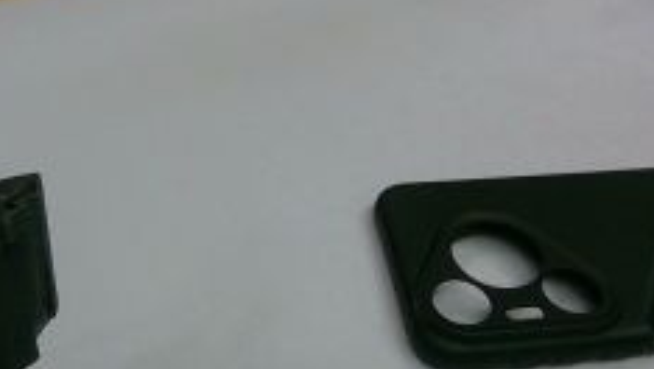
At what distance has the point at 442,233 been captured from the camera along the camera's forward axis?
0.211m

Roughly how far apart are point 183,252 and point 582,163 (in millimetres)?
168

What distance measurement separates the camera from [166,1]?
368 mm

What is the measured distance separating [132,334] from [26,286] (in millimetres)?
113

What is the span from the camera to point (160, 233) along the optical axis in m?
0.218

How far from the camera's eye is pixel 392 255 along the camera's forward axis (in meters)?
0.207

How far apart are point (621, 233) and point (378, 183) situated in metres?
0.088

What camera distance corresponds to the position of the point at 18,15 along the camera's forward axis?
350mm

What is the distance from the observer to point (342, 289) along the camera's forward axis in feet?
0.666

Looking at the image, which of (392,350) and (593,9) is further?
(593,9)

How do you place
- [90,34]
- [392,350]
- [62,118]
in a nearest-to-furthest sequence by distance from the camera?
[392,350] → [62,118] → [90,34]

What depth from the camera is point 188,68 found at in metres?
0.309

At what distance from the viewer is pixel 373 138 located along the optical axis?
0.880 ft

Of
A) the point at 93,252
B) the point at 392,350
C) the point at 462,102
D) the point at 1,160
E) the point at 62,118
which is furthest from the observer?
the point at 462,102

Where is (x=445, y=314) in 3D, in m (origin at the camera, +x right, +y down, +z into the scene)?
(0.038, 0.042, 0.197)

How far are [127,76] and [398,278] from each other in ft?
0.593

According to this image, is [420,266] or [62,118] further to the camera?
[62,118]

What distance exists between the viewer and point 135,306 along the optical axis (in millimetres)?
193

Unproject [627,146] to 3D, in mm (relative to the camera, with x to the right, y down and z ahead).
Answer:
(130, -17, 270)

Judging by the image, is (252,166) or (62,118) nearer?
(252,166)

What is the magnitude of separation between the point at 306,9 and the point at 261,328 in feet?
0.756

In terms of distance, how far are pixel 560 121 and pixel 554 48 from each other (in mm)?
71

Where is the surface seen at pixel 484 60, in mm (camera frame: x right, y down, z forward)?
(83, -66, 325)
